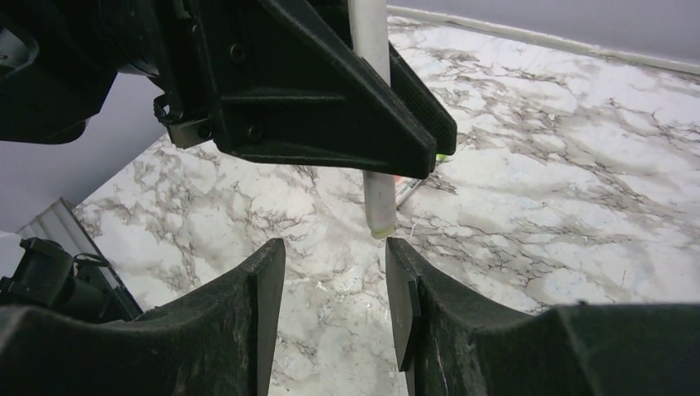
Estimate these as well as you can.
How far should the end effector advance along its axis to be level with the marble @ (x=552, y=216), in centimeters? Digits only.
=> 16.9
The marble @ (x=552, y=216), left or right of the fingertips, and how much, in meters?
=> right by 0.244
